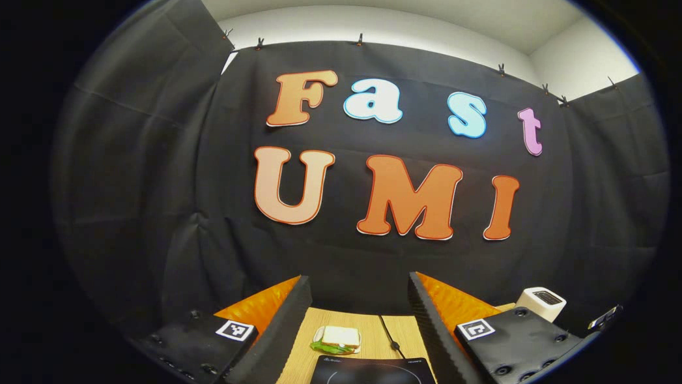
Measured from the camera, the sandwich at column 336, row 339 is 438 mm away.
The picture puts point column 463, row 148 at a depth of 664 mm.
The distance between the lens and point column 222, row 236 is 705 mm.
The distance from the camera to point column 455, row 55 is 880 mm.
